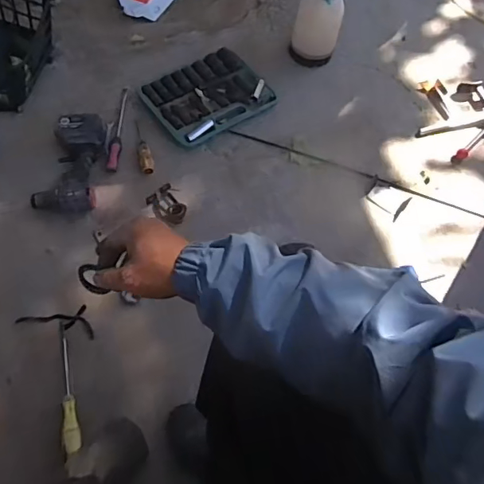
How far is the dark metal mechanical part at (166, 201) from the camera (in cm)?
111.3
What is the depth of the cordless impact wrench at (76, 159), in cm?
113.7
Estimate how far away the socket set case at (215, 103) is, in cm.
129.6
